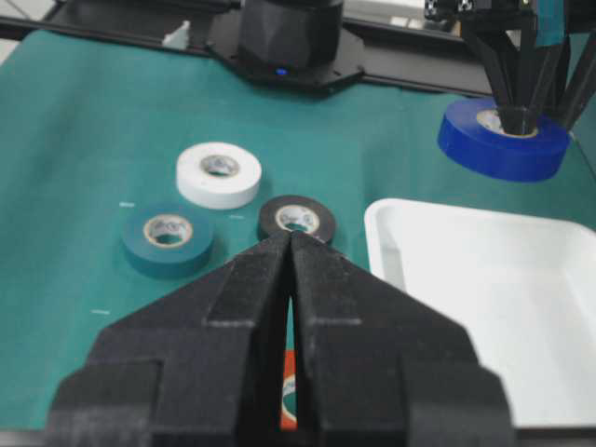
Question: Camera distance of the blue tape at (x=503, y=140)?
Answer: About 0.346 m.

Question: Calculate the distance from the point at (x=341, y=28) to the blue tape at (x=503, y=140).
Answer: About 0.484 m.

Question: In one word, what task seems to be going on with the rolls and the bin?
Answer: Sorting

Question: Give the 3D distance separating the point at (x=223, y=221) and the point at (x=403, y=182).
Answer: About 0.197 m.

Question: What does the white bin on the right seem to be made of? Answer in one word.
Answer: Plastic

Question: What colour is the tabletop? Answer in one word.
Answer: Green

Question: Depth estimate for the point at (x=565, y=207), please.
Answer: About 0.614 m.

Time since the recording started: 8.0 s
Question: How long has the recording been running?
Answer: 8.0 seconds

